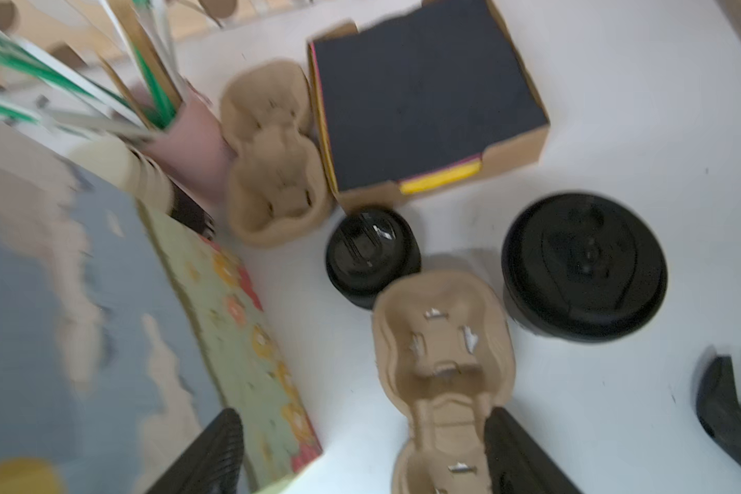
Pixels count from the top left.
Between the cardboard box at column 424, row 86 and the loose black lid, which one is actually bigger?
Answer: the cardboard box
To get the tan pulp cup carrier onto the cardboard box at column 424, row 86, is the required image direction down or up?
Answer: up
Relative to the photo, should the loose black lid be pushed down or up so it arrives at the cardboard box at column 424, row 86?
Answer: up
